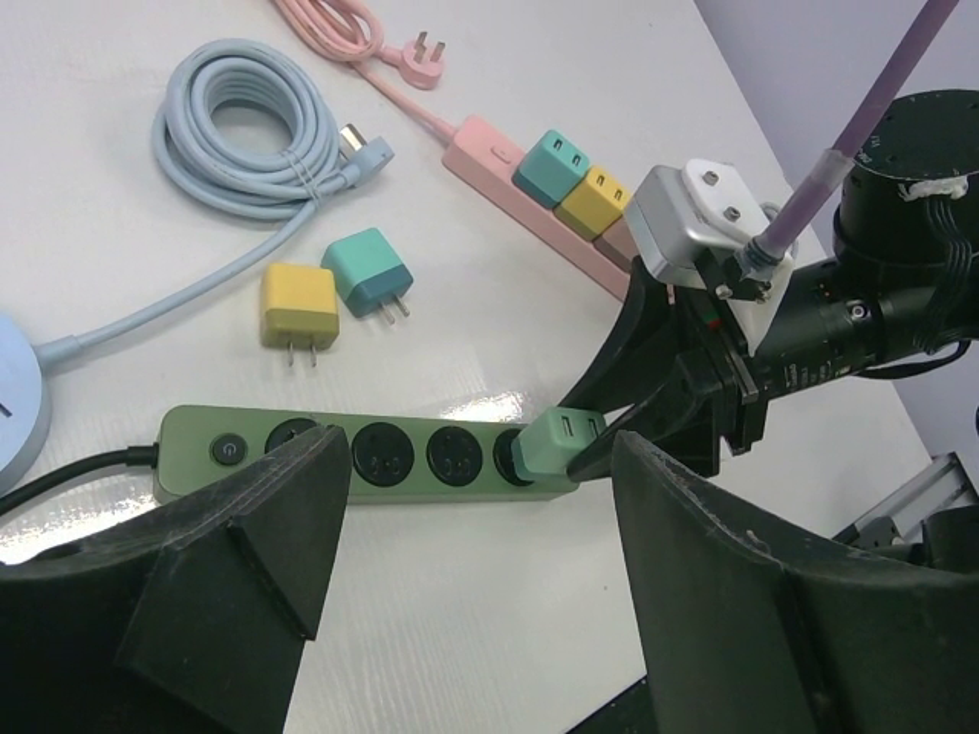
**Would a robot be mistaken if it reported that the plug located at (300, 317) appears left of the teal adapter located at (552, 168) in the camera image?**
No

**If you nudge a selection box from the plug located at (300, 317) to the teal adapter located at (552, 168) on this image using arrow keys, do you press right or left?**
Right

